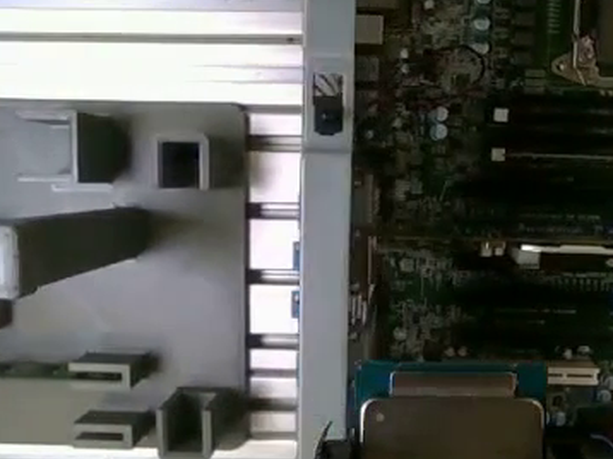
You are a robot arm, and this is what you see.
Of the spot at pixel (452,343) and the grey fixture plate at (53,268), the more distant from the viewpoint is the spot at pixel (452,343).
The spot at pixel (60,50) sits 41.7 cm from the camera.
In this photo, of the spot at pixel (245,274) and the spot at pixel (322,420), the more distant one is the spot at pixel (245,274).
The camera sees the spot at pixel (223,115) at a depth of 40.2 cm.
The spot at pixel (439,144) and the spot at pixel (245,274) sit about 13.7 cm from each other.
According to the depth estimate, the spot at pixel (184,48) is 40.7 cm from the camera.
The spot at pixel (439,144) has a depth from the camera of 36.8 cm.
